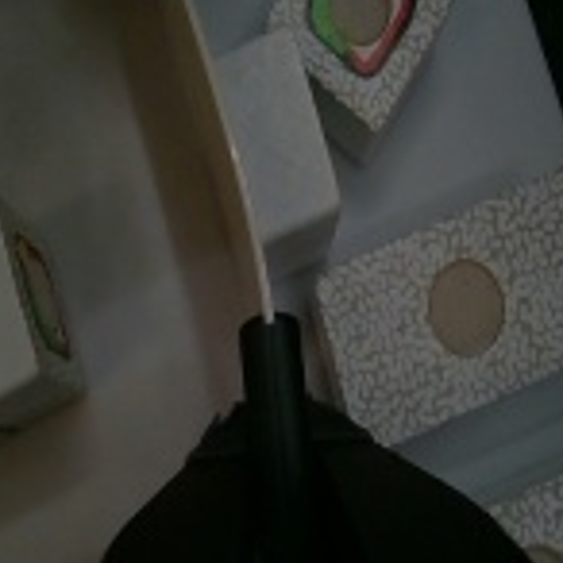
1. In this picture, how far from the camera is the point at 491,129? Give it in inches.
6.9
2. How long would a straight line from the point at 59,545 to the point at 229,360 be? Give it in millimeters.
57
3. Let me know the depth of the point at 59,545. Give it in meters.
0.150
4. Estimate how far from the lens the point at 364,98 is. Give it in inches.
6.0
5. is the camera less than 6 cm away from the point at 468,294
No.
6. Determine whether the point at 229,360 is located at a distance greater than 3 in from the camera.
Yes.
